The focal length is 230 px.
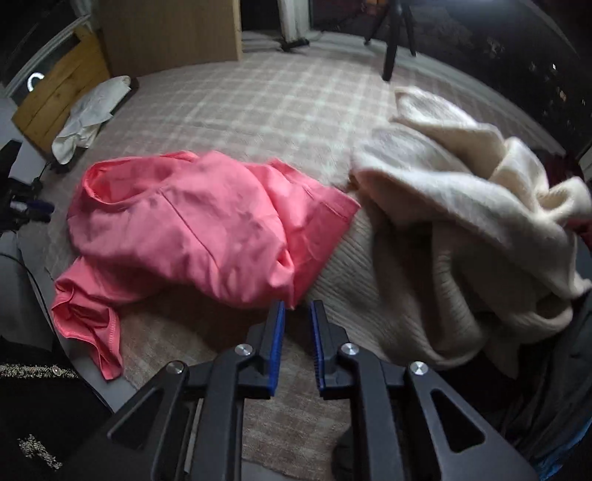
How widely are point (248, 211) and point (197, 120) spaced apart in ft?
0.742

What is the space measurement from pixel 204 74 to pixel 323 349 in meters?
0.512

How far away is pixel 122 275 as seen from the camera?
6.67 inches

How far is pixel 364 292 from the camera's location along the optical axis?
0.141 metres

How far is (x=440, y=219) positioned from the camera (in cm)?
10.9

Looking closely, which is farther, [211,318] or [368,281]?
[211,318]

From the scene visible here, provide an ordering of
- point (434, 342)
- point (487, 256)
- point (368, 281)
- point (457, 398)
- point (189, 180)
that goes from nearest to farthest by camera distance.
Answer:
1. point (457, 398)
2. point (487, 256)
3. point (434, 342)
4. point (368, 281)
5. point (189, 180)

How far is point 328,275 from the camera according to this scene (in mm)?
145

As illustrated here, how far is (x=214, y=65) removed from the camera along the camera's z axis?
1.144 ft

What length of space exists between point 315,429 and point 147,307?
189 mm

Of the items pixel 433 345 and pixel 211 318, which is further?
pixel 211 318

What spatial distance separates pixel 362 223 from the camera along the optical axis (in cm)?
14.3

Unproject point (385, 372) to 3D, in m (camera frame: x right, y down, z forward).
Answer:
(0.031, 0.044, 0.067)

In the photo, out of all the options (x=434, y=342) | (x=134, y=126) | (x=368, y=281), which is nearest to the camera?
(x=434, y=342)

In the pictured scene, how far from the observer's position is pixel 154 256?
155 mm

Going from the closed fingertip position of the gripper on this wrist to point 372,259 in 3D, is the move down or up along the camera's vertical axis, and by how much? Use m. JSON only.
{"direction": "up", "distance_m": 0.029}

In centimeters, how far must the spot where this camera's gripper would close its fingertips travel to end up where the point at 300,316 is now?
4.9

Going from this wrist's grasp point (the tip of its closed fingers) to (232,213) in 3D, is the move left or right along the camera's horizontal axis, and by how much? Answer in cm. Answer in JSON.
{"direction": "left", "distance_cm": 4.9}

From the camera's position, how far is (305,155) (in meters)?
0.231

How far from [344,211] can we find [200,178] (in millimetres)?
122

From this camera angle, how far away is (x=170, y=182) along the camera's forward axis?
0.175 m

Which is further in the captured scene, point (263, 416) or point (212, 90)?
point (212, 90)

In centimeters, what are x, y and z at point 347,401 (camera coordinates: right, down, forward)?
(3.9, 12.2, 14.8)

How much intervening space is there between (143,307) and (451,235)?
256mm

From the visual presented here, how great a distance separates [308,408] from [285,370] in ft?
0.127

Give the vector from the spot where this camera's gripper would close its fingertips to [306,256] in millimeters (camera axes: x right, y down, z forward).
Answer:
(5, -31, 17)

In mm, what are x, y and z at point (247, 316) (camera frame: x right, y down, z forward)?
(-41, 56, 176)
